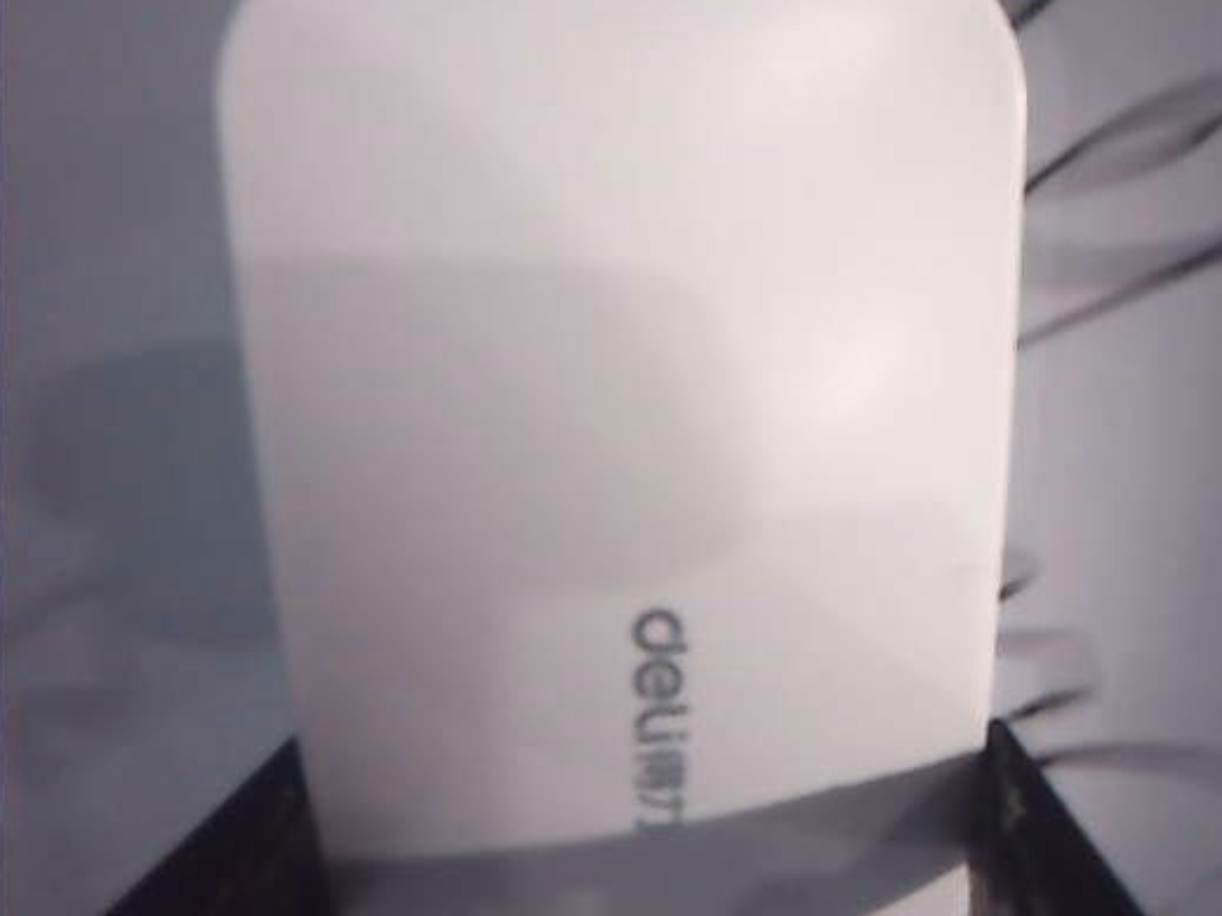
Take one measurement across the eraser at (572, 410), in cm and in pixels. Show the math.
Real size ≈ 6.2 cm
Endpoints: (252, 419), (1012, 398)
Apparent size = √((1012 - 252)² + (419 - 398)²) = 760 px
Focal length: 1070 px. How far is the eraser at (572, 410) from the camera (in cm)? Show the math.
Depth = focal length × real size / apparent size = 1070 × 6.2 / 760 = 8.7 cm
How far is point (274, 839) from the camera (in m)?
0.082
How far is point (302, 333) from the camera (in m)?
0.082
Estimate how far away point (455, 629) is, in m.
0.089
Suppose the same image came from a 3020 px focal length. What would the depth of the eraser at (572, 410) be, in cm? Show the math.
Depth = focal length × real size / apparent size = 3020 × 6.2 / 760 = 24.6 cm
